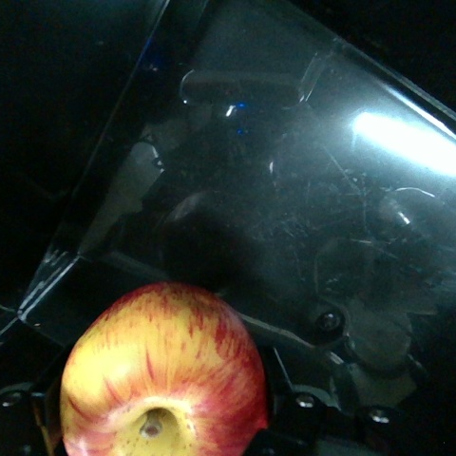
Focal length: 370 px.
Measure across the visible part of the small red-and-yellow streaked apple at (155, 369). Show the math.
True span ~ 6.6 cm
Endpoints: (64, 369), (263, 369)
Span in the image = 263 - 64 = 199 px
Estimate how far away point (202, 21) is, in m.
0.154
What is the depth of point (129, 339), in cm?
11.3
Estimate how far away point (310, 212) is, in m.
0.177
